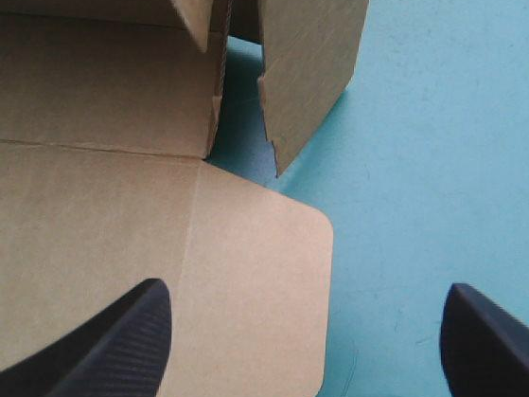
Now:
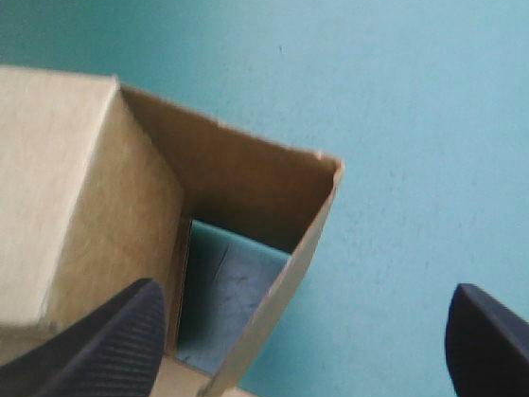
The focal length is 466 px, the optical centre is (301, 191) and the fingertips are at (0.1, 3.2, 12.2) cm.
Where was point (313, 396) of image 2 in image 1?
[359, 202]
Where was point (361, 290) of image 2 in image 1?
[407, 107]
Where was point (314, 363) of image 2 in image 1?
[359, 173]
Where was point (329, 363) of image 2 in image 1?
[375, 172]
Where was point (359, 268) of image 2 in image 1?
[404, 87]
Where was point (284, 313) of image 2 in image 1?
[327, 127]
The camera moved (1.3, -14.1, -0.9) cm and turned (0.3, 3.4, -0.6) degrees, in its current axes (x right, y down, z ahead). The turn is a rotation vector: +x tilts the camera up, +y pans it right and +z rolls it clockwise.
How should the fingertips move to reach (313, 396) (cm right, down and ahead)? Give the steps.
In image 1: (359, 202)
Lens distortion: small
Corrected for the turn = (359, 202) rotated by (-0.3, -3.4, 0.6) degrees = (331, 205)
Parallax in y = 205 - 396 = -191 px
Pixels from centre = 205 - 191 = 14 px
Depth = (focal length * move down - pixels from centre * move ahead) / parallax = (466 * (-14.1) - 14 * (-0.9)) / (-191) = (-6570.6 - (-12.6)) / (-191) = -6558 / (-191) = 34.3 cm
Right of the camera = (x - centre x) * depth / focal length = (313 - 301) * 34.3 / 466 = 0.9 cm
Down from the camera = (y - centre y) * depth / focal length = (396 - 191) * 34.3 / 466 = 15.1 cm
From the fingertips = (right, down, depth) - fingertips = (0.9, 15.1, 34.3) - (0.1, 3.2, 12.2) = (0.8, 11.9, 22.1) cm
If I closed now, would that point be between the fingertips? no
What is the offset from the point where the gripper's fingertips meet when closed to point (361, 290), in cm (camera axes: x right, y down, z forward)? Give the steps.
In image 1: (407, 107)
Lens distortion: small
Corrected for the turn = (407, 107) rotated by (-0.3, -3.4, 0.6) degrees = (379, 111)
Parallax in y = 111 - 290 = -179 px
Pixels from centre = 111 - 191 = -80 px
Depth = (focal length * move down - pixels from centre * move ahead) / parallax = (466 * (-14.1) - (-80) * (-0.9)) / (-179) = (-6570.6 - 72) / (-179) = -6642.6 / (-179) = 37.1 cm
Right of the camera = (x - centre x) * depth / focal length = (361 - 301) * 37.1 / 466 = 4.8 cm
Down from the camera = (y - centre y) * depth / focal length = (290 - 191) * 37.1 / 466 = 7.9 cm
From the fingertips = (right, down, depth) - fingertips = (4.8, 7.9, 37.1) - (0.1, 3.2, 12.2) = (4.7, 4.7, 24.9) cm
If I closed now, would that point be between the fingertips? no
